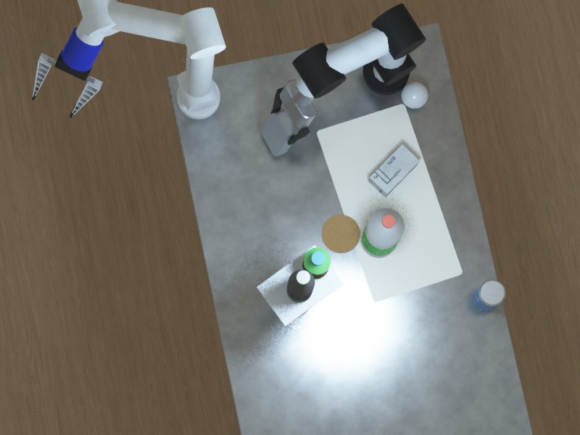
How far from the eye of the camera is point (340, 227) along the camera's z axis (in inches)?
191.97

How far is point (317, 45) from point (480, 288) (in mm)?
730

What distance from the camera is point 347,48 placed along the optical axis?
4518 mm

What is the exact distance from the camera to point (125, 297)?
18.925ft

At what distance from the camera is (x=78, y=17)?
5.898 meters

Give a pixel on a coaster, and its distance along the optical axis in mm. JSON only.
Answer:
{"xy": [341, 233], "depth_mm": 4873}

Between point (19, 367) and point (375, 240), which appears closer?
point (375, 240)

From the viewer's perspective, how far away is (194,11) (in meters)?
4.260

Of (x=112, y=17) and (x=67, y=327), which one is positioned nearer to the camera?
(x=112, y=17)

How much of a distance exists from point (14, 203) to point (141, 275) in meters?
0.435

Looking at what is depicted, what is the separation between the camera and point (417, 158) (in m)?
4.859

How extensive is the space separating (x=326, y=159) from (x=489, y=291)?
53.5 centimetres

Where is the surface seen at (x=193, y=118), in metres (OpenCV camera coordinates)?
(-0.242, -0.249, 4.905)

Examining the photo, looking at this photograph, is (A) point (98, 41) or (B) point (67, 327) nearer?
(A) point (98, 41)

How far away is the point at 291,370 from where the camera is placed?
4820mm

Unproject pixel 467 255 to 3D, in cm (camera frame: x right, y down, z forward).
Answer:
(44.5, 9.5, 488.0)

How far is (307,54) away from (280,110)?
31.1cm

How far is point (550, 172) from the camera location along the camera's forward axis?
5870 mm
